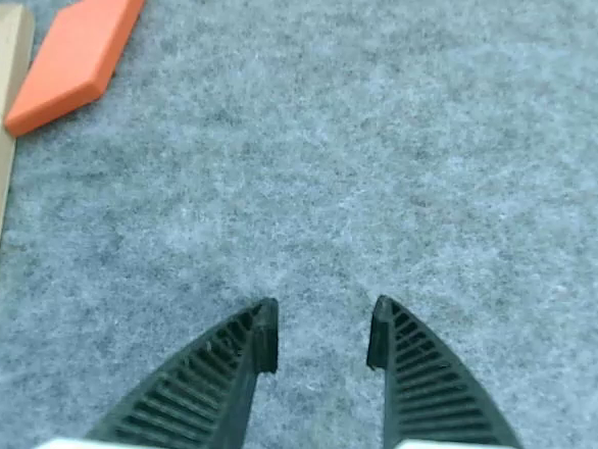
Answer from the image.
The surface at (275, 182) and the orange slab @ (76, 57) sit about 8.4 cm from each other.
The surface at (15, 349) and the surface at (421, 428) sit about 13.1 cm from each other.
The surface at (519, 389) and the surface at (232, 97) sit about 13.5 cm from each other.
